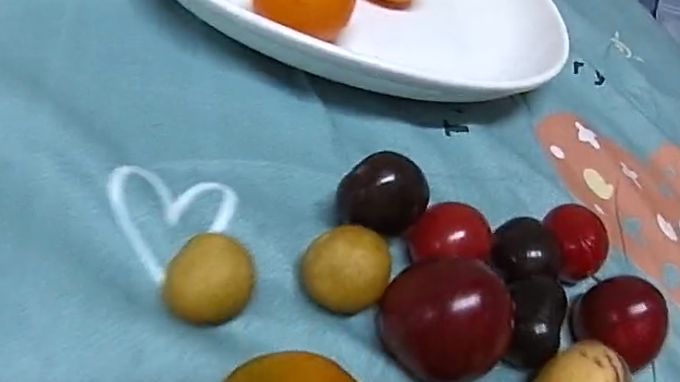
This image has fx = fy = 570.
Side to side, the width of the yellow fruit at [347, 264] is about 26 mm.
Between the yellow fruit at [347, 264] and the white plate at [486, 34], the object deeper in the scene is the white plate.
